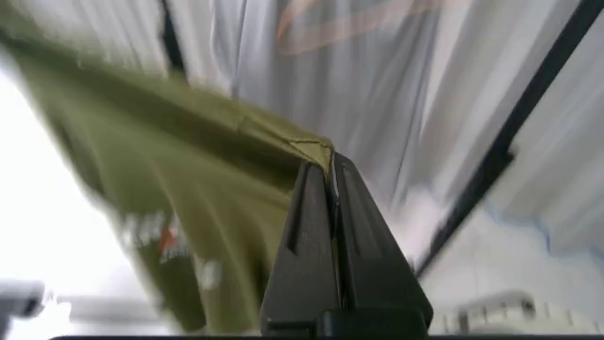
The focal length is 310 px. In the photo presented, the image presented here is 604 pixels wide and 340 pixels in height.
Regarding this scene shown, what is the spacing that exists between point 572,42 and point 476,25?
1.976ft

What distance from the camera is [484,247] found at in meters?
1.09

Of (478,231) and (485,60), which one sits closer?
(485,60)

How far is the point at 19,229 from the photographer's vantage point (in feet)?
3.79

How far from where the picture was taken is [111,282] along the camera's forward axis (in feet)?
3.37

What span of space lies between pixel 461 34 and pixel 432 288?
2.628 feet

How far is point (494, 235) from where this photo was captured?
3.694ft

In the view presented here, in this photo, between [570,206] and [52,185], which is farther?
[52,185]

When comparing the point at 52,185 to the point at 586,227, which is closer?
the point at 586,227

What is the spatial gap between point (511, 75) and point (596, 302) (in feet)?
2.62

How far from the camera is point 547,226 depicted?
1110mm

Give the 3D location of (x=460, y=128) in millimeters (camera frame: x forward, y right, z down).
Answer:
(1046, 560, -137)

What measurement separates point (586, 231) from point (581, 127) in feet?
1.31

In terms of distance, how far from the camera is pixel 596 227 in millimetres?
990

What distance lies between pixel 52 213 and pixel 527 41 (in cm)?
172.1

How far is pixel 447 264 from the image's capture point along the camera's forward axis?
41.39 inches

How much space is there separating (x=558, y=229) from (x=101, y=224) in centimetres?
170.0

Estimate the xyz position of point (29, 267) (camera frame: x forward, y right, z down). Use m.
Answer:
(1.050, -0.939, 0.349)

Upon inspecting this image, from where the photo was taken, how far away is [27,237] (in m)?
1.13

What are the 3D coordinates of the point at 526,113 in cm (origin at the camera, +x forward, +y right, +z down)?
(40.8, 31.0, -7.4)

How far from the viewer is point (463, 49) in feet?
2.96
